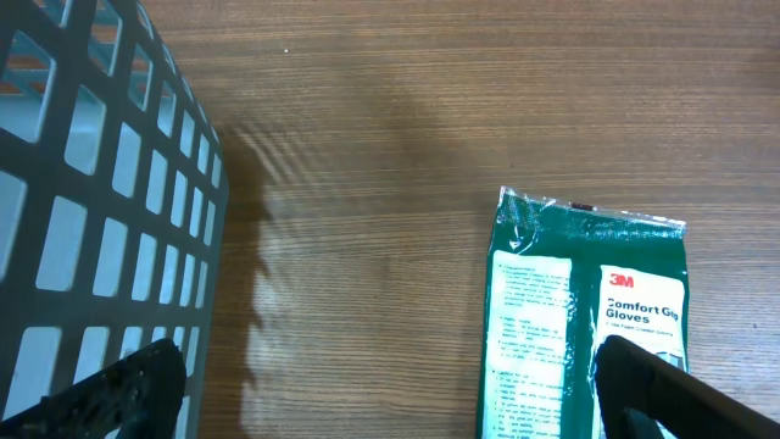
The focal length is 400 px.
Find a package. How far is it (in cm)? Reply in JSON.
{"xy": [586, 282], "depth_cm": 26.0}
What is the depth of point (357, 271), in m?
0.28
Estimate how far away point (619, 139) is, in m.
0.30
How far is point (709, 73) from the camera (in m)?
0.32
